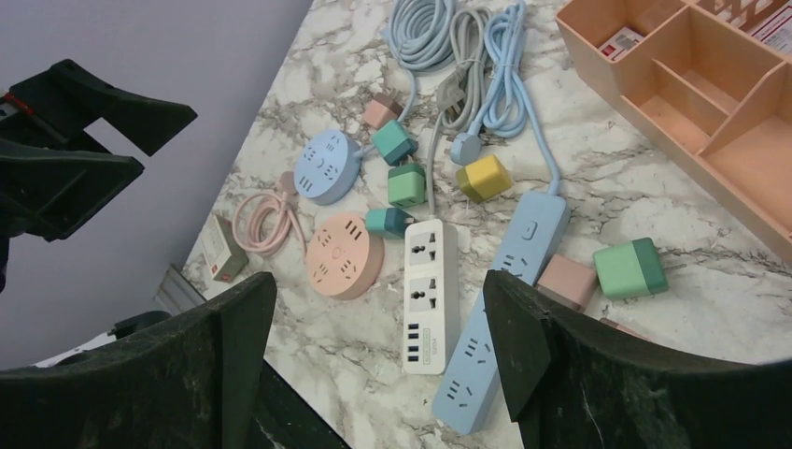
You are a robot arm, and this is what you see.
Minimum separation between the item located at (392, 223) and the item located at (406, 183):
0.5 inches
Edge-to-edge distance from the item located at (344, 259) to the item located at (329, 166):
1.7 inches
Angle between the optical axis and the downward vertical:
41°
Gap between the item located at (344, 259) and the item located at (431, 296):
2.1 inches
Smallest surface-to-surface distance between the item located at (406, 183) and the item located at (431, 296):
1.6 inches
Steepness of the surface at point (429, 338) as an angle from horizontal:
1°
